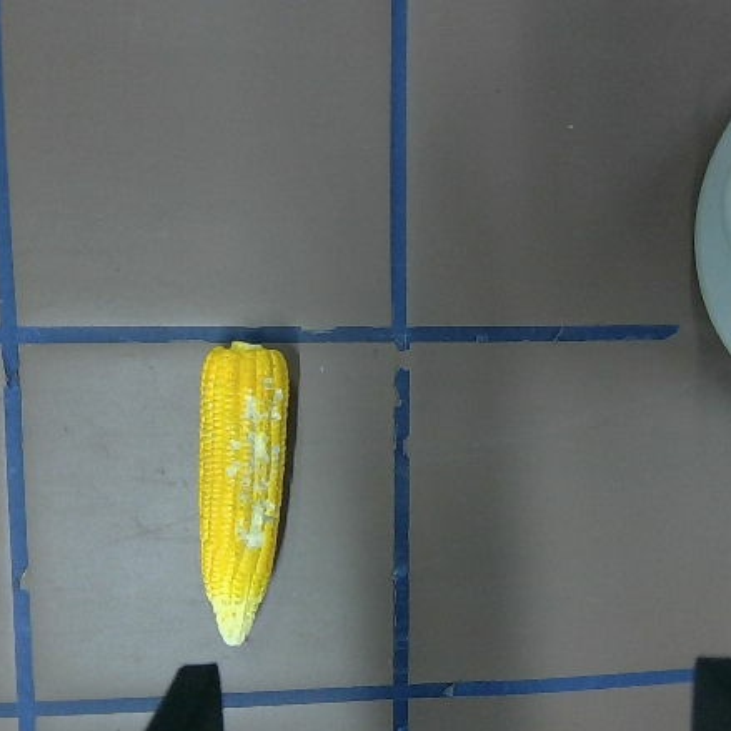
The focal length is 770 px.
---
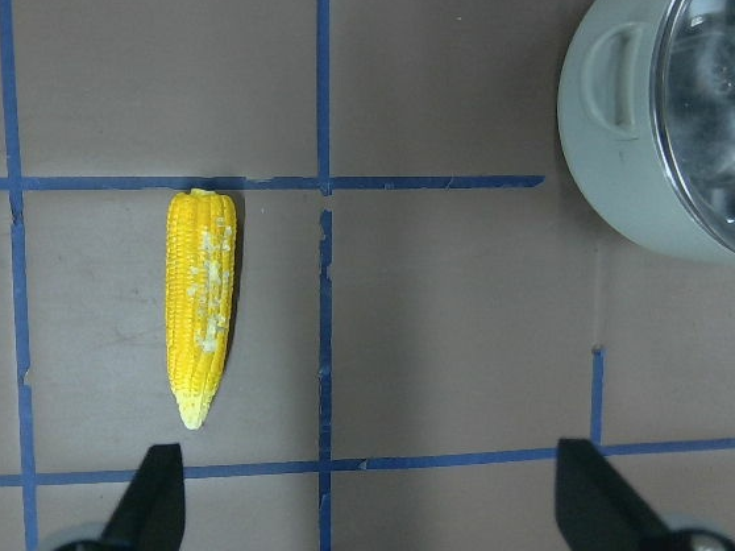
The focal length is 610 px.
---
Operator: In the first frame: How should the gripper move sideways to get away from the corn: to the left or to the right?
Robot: right
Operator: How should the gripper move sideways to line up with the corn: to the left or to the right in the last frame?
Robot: left
